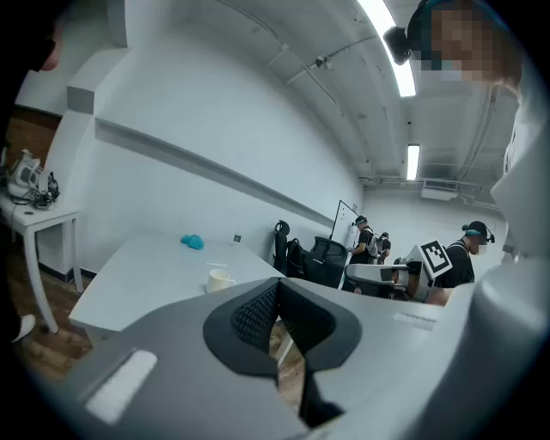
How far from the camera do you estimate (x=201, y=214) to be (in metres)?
1.234

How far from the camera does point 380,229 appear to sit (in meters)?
3.519

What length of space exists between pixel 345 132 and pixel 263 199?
86.14 inches

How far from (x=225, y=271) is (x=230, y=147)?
1.180 m

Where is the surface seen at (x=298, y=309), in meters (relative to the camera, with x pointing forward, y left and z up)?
(0.080, -0.015, -0.065)

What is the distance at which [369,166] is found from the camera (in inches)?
108.58

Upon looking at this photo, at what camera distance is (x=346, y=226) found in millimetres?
2289

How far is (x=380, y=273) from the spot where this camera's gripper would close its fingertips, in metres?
0.169

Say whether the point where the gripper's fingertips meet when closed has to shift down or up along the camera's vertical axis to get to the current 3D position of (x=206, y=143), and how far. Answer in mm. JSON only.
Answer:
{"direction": "up", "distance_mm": 751}

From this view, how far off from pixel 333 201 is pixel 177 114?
2.861 meters

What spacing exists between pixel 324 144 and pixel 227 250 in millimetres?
2402

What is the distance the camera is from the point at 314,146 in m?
1.997

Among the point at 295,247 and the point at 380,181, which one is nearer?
the point at 295,247

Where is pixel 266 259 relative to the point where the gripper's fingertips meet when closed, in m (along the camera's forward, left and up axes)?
(1.767, 0.153, -0.562)

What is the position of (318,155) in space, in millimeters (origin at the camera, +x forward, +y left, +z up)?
(2108, -736, 1092)

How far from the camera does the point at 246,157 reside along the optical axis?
1.305 metres

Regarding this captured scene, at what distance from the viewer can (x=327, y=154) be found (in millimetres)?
2295

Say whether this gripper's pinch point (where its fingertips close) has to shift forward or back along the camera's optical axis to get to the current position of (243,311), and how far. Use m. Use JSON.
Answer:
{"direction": "back", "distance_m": 0.044}

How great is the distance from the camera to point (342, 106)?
160.8 cm

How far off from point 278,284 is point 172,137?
137.6 cm

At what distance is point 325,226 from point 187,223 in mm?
2598

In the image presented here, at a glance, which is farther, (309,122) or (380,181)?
(380,181)

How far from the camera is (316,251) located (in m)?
1.095

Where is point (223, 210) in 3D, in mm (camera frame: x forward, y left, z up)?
(1379, 593, 76)

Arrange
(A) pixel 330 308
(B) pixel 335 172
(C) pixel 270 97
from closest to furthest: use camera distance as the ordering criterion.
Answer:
(A) pixel 330 308 → (C) pixel 270 97 → (B) pixel 335 172

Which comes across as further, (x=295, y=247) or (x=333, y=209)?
(x=333, y=209)

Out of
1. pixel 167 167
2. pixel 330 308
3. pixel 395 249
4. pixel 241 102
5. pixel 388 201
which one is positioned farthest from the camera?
pixel 388 201
